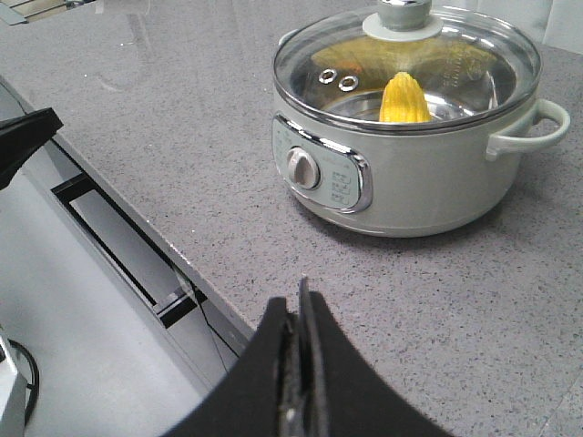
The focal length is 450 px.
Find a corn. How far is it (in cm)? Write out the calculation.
Pixel: (404, 105)
Edge pixels: (383, 97), (424, 97)
Size in the image = 424 - 383 = 41 px
Real size ≈ 4.1 cm
Distance = focal length · real size / size in the image = 450 · 4.1 / 41 = 45.0 cm
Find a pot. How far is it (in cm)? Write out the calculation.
Pixel: (385, 177)
Edge pixels: (273, 118), (569, 118)
Size in the image = 569 - 273 = 296 px
Real size ≈ 23.9 cm
Distance = focal length · real size / size in the image = 450 · 23.9 / 296 = 36.3 cm
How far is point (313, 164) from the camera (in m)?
0.380
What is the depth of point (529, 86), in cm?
36.2
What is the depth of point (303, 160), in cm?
38.2
